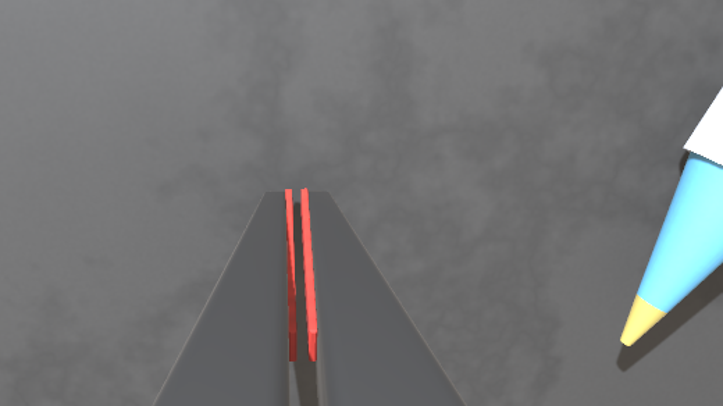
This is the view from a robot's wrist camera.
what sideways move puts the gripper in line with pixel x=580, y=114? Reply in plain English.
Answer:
Lining my fingers up with pixel x=580, y=114 takes a sideways move of 4.5 centimetres to the right.
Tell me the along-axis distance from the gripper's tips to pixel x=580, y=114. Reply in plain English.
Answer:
The fingertips would come level with pixel x=580, y=114 after a forward move of 0.9 centimetres.
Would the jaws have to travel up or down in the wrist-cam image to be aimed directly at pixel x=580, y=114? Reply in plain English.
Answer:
In my own camera frame, to point at pixel x=580, y=114 I have to go up.
